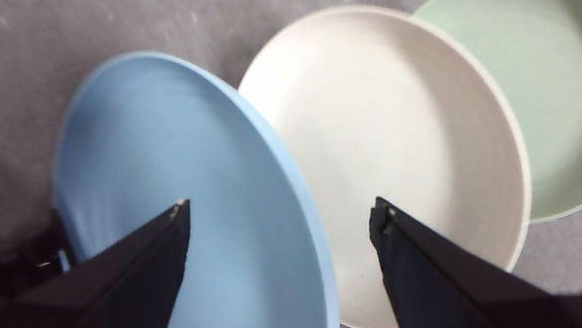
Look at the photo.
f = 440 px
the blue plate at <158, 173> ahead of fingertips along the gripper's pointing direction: 10.2 cm
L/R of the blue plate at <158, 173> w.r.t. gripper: left
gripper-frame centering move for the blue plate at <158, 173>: left: 6.7 cm; down: 3.8 cm
